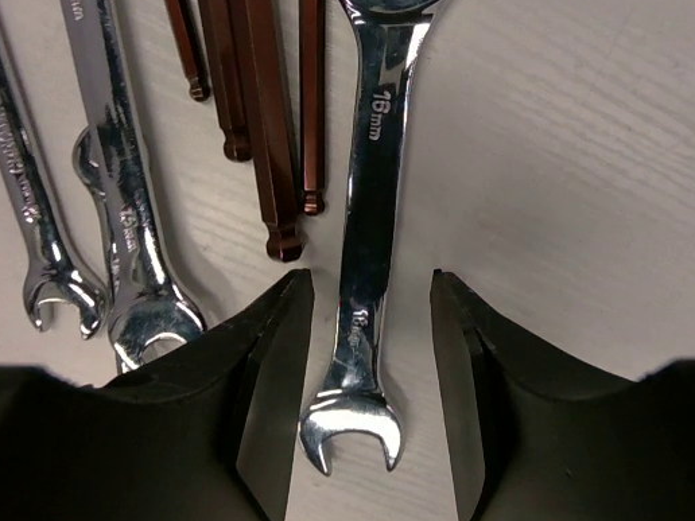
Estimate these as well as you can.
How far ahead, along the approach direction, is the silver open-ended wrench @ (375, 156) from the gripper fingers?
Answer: about 1.8cm
